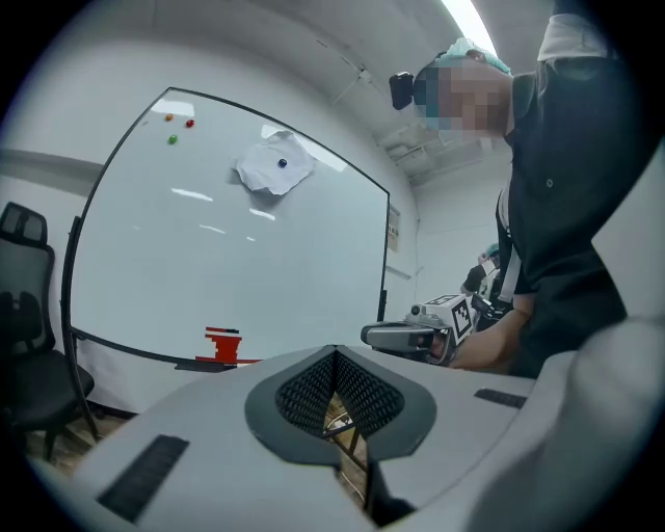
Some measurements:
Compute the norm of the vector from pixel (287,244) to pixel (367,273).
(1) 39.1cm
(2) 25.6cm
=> (1) 39.1cm
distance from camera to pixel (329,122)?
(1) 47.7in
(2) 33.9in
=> (1) 47.7in
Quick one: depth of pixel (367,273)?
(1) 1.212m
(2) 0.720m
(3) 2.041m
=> (2) 0.720m
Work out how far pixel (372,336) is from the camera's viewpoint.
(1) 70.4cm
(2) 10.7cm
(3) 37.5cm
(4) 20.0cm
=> (4) 20.0cm
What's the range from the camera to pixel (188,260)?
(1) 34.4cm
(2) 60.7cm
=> (1) 34.4cm
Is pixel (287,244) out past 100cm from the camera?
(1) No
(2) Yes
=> (1) No
